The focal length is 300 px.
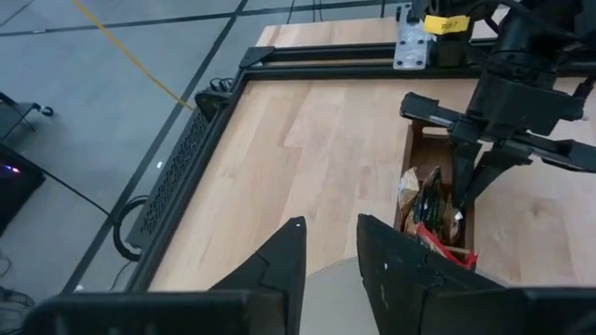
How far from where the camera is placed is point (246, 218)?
431 mm

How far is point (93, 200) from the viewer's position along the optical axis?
1.736 metres

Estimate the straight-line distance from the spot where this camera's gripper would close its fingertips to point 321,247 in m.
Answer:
0.283

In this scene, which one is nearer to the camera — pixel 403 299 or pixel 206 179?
pixel 403 299

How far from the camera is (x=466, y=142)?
0.286 metres

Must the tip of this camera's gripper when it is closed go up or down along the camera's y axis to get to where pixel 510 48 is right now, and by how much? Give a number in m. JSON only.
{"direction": "up", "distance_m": 0.125}

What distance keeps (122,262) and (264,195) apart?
4.432ft

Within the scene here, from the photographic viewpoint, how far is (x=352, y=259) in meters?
0.364

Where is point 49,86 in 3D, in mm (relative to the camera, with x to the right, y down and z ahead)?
(-2210, -745, 2629)

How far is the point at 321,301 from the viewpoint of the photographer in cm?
34.6

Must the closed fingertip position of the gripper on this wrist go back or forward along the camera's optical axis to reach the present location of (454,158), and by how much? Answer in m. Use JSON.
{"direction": "forward", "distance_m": 0.191}

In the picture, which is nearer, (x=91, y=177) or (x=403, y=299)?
(x=403, y=299)

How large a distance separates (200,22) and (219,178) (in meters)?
2.582

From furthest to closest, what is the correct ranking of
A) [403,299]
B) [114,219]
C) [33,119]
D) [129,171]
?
[33,119]
[129,171]
[114,219]
[403,299]

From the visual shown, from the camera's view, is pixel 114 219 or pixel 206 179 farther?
pixel 114 219

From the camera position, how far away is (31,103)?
231.4 centimetres

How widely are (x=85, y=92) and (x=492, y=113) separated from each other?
2957mm

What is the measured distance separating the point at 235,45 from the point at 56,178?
4.922 feet

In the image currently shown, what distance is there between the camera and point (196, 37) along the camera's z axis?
2.468 meters

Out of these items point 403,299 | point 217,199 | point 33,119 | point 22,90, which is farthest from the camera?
point 22,90

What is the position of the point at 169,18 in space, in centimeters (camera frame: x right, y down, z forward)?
(-123.5, -143.1, 280.7)

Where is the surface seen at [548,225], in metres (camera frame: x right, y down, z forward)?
(0.275, 0.061, 0.331)

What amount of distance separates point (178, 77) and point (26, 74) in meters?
1.858

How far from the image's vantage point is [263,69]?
58.1 cm

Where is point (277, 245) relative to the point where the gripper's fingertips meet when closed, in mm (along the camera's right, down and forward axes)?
(-16, 1, -30)

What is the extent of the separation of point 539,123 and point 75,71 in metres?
3.384

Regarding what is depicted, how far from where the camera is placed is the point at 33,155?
2119mm
